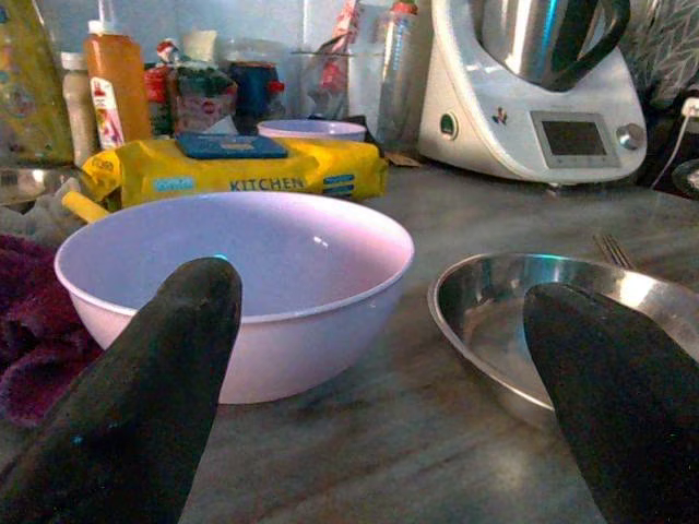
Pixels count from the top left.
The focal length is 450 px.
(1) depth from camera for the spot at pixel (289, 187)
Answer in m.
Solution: ~0.377 m.
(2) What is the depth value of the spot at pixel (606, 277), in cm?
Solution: ~24.5 cm.
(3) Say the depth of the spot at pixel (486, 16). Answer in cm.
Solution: ~62.0 cm.
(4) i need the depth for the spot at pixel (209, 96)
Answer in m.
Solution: ~0.519 m.
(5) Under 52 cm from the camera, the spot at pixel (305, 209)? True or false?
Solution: True.
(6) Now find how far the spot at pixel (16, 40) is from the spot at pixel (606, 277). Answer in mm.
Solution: ~618 mm.
